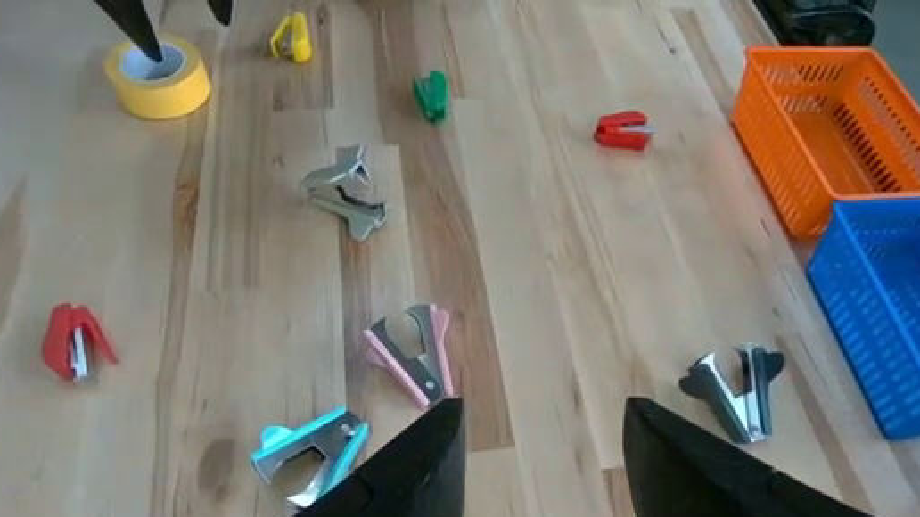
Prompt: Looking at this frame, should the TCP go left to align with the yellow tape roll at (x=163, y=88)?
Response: Yes

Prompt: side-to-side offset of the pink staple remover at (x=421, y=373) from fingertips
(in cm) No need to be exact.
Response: 5 to the left

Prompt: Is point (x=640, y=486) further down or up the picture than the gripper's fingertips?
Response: Down

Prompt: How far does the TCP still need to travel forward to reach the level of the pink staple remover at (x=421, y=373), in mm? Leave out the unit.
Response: 191

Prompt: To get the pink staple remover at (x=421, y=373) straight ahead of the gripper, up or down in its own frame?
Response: down

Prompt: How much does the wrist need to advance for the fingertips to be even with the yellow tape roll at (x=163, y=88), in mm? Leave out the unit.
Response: 323

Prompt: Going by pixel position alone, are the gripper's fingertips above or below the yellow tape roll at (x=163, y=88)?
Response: Below

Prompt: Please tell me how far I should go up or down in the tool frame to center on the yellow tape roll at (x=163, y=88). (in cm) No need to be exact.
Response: 7 up

